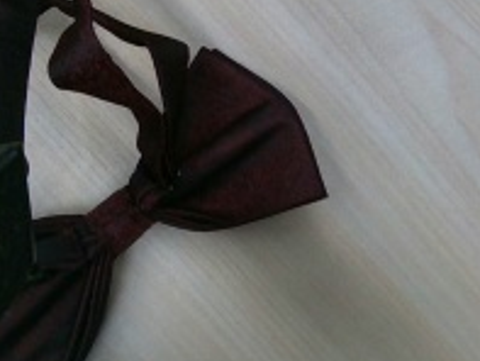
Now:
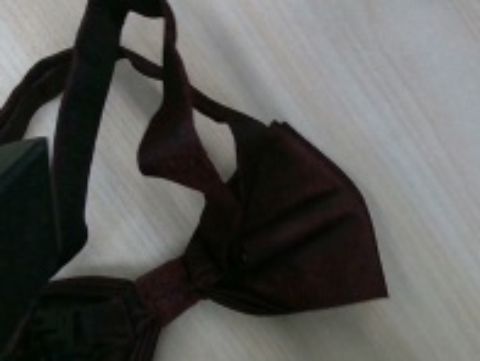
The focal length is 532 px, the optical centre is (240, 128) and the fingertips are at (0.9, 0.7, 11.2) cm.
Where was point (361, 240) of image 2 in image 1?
[295, 145]
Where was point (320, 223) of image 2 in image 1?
[254, 135]
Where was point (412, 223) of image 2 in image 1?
[352, 131]
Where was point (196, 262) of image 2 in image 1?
[139, 186]
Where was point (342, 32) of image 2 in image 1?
out of view
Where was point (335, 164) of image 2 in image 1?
[268, 83]
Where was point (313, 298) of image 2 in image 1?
[255, 208]
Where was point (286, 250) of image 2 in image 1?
[225, 165]
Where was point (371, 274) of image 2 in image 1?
[307, 176]
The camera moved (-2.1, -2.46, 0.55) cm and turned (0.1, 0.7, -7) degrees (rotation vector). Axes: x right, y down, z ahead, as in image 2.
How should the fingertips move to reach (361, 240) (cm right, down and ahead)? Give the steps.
In image 1: (295, 145)
Lens distortion: small
Without the rotation = (295, 145) rotated by (-0.1, -0.7, 7) degrees = (286, 152)
Shift in y = 152 - 240 = -88 px
Pixels from centre = 152 - 128 = 24 px
Depth = (focal length * move down - pixels from centre * move ahead) / shift = (532 * (-2.46) - 24 * 0.55) / (-88) = (-1308.72 - 13.2) / (-88) = -1321.92 / (-88) = 15.0 cm
Right of the camera = (x - centre x) * depth / focal length = (361 - 240) * 15.0 / 532 = 3.4 cm
Down from the camera = (y - centre y) * depth / focal length = (240 - 128) * 15.0 / 532 = 3.2 cm
From the fingertips = (right, down, depth) - fingertips = (3.4, 3.2, 15.0) - (0.9, 0.7, 11.2) = (2.5, 2.5, 3.8) cm
Would closing now pinch that exact spot? no
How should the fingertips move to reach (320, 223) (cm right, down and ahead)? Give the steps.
In image 1: (254, 135)
Lens distortion: small
Without the rotation = (254, 135) rotated by (-0.1, -0.7, 7) degrees = (247, 137)
Shift in y = 137 - 223 = -86 px
Pixels from centre = 137 - 128 = 9 px
Depth = (focal length * move down - pixels from centre * move ahead) / shift = (532 * (-2.46) - 9 * 0.55) / (-86) = (-1308.72 - 4.95) / (-86) = -1313.67 / (-86) = 15.3 cm
Right of the camera = (x - centre x) * depth / focal length = (320 - 240) * 15.3 / 532 = 2.3 cm
Down from the camera = (y - centre y) * depth / focal length = (223 - 128) * 15.3 / 532 = 2.7 cm
From the fingertips = (right, down, depth) - fingertips = (2.3, 2.7, 15.3) - (0.9, 0.7, 11.2) = (1.4, 2.0, 4.1) cm
Would closing now pinch that exact spot? no
